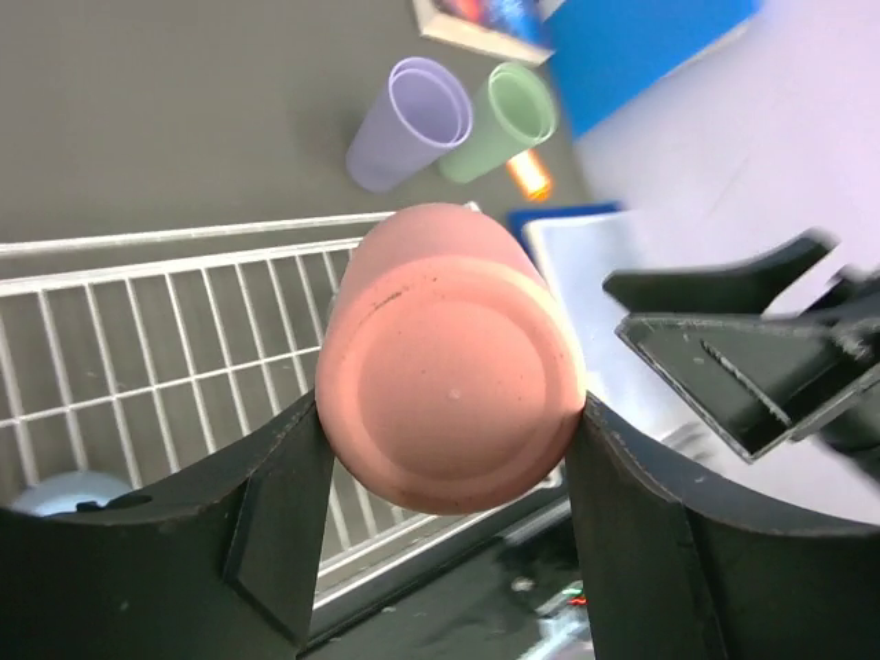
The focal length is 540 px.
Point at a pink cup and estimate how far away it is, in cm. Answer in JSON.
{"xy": [450, 384], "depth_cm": 11.9}
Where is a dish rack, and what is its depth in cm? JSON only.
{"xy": [154, 344], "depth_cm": 42.9}
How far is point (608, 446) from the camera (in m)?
0.100
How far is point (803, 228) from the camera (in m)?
0.630
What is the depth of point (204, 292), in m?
0.459
